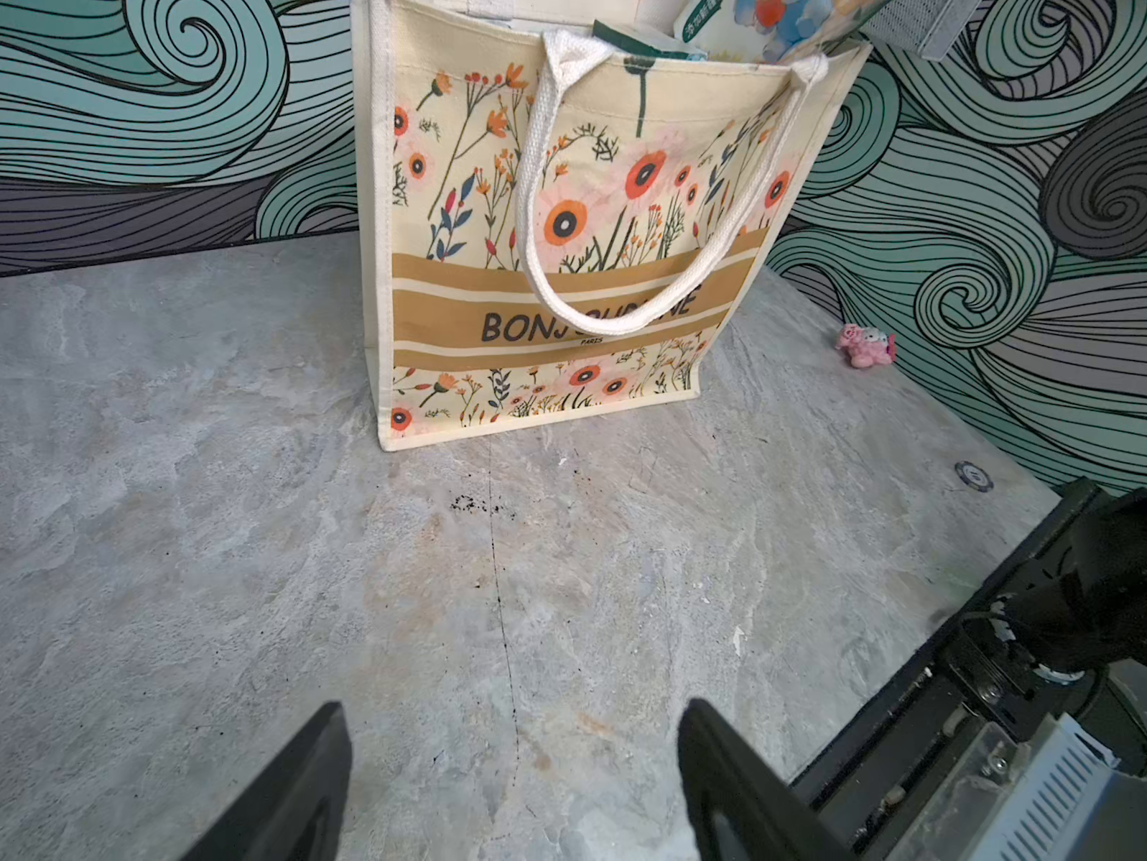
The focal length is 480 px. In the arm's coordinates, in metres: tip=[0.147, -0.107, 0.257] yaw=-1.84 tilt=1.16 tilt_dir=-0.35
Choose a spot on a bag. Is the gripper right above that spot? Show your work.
Bag: at (578, 182)
Spot straight below the gripper: (442, 815)
Offset right in the image: about 0.044 m
Offset up in the image: about 0.274 m
Image right, in the arm's axes = (cos(yaw), sin(yaw)) = (cos(-1.84), sin(-1.84)) = (-0.266, -0.964)
Image up, in the arm's axes = (-sin(yaw), cos(yaw)) = (0.964, -0.266)
Move = offset right * image right + offset up * image up = 0.044 * (-0.266, -0.964) + 0.274 * (0.964, -0.266) = (0.252, -0.115) m
Goal = tip + move = (0.147, -0.107) + (0.252, -0.115) = (0.399, -0.222) m
Length of the move = sqrt(0.252^2 + (-0.115)^2) = 0.277 m
Lined up (within 0.02 m)? 0.277 >= 0.02, so no
